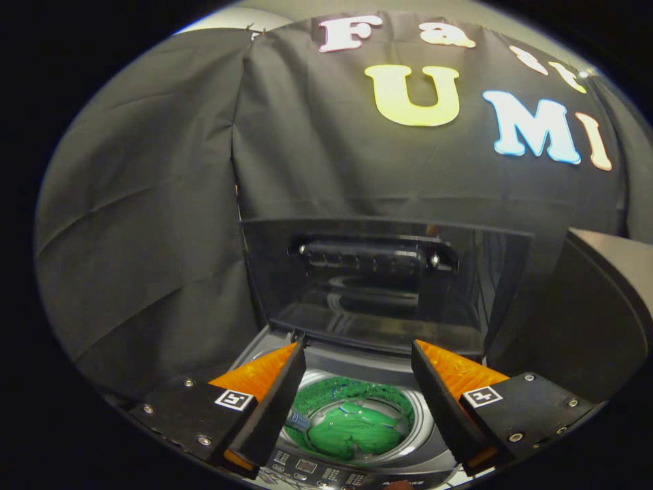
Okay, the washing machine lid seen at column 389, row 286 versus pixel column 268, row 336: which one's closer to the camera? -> The washing machine lid seen at column 389, row 286
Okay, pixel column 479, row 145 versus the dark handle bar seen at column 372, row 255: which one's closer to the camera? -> The dark handle bar seen at column 372, row 255
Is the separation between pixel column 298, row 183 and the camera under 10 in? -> No
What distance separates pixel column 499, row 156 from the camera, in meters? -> 0.508 m
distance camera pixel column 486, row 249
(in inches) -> 7.3 in
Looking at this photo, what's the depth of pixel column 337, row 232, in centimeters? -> 25.2 cm
